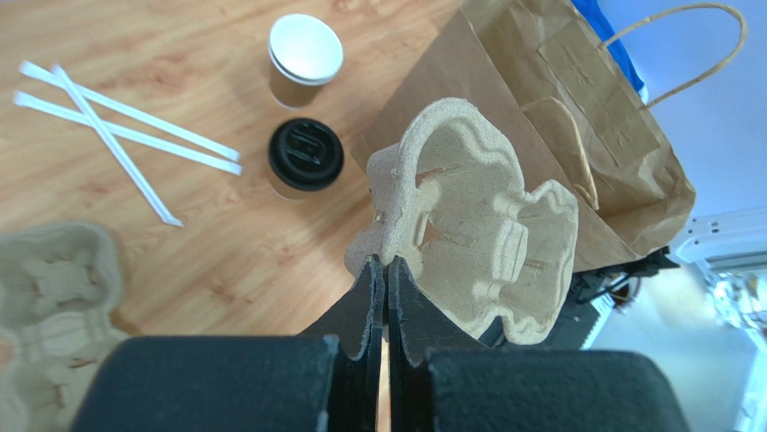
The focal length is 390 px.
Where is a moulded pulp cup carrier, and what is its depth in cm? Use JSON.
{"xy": [477, 243], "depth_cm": 18.3}
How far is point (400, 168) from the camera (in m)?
0.141
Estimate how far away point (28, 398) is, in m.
0.340
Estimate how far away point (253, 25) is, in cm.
56.7
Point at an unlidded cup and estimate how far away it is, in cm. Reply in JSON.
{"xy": [306, 50], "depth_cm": 47.2}
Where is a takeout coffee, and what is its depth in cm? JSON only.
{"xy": [306, 155], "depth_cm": 44.0}
